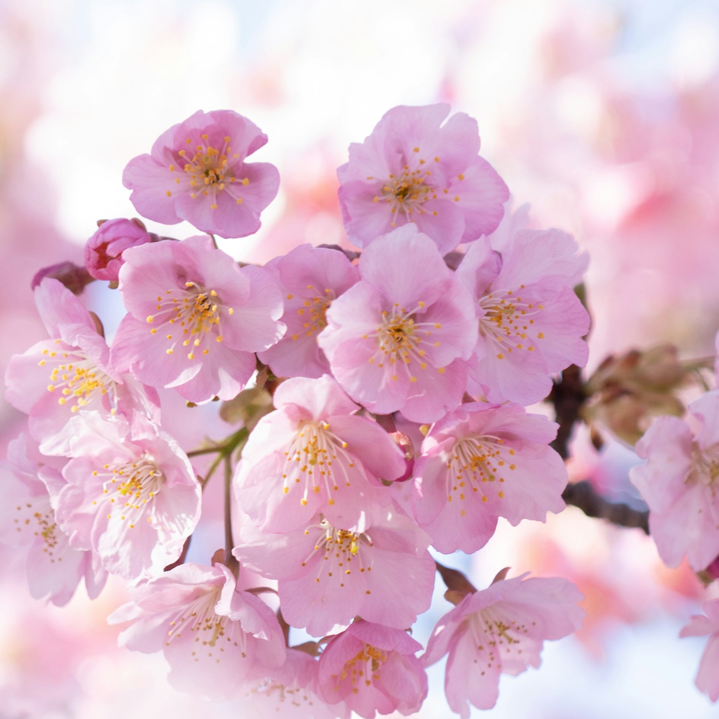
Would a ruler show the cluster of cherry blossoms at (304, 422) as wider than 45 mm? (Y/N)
Y
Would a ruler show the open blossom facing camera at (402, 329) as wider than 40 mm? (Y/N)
N
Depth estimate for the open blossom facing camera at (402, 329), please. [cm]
The range from the camera to the open blossom facing camera at (402, 329) is 21.7 cm.
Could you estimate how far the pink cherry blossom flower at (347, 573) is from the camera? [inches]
The depth of the pink cherry blossom flower at (347, 573) is 9.0 in.
